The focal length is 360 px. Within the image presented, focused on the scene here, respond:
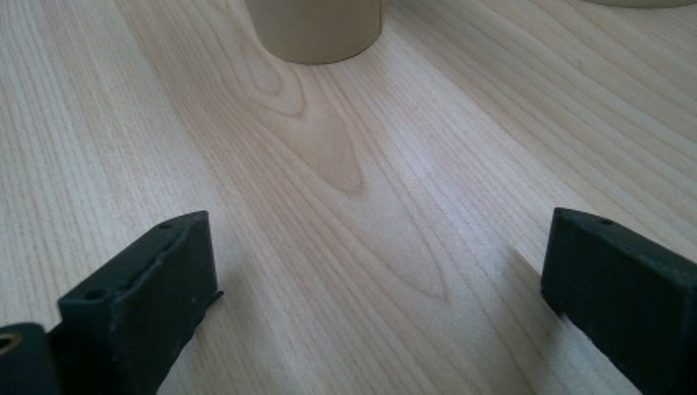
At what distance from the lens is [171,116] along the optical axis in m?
0.12

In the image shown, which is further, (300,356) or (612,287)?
(300,356)

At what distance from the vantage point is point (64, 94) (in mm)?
129

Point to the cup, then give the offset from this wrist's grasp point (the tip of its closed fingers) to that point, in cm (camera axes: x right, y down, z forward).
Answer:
(314, 28), offset (-2.0, -6.4, 1.0)

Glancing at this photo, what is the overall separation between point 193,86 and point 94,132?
0.119ft

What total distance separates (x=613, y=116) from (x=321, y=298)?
0.12 m

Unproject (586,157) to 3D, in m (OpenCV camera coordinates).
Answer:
(0.078, -0.013, 0.117)

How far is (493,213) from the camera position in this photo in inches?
4.22

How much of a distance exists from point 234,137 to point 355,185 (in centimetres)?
4.5

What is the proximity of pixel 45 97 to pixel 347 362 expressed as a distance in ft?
0.46

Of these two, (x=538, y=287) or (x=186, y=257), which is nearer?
(x=186, y=257)

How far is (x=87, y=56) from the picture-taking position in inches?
5.43

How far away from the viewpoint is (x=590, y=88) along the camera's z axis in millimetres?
131

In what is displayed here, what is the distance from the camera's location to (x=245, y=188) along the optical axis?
111 millimetres

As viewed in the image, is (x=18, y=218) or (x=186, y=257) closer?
(x=186, y=257)

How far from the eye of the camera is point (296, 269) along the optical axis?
0.325 feet

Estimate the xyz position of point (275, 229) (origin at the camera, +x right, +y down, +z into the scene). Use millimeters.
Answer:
(-21, 9, 105)

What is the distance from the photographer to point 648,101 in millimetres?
128
